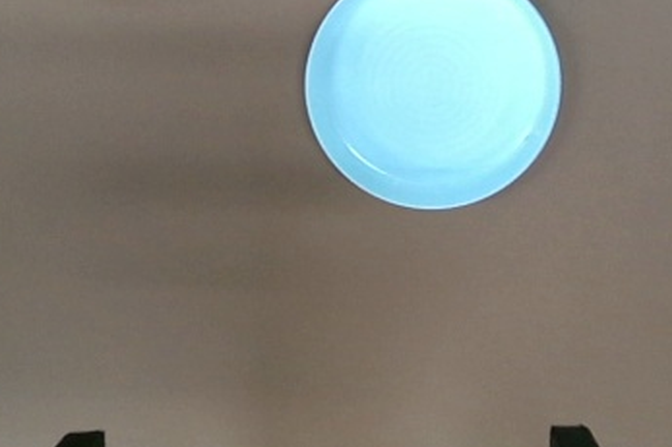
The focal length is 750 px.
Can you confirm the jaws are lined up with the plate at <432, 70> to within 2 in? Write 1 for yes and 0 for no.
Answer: 0
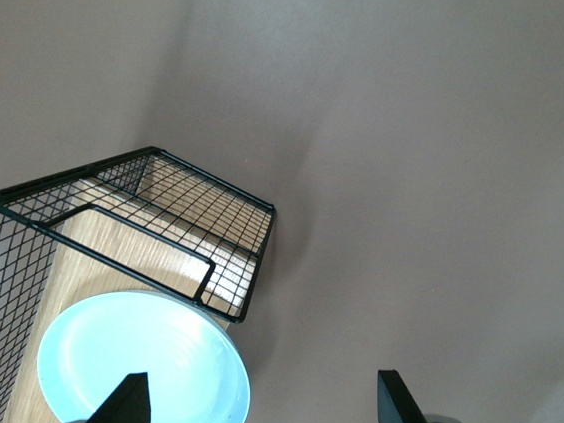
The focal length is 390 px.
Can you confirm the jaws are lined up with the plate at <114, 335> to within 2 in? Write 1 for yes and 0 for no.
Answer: 0
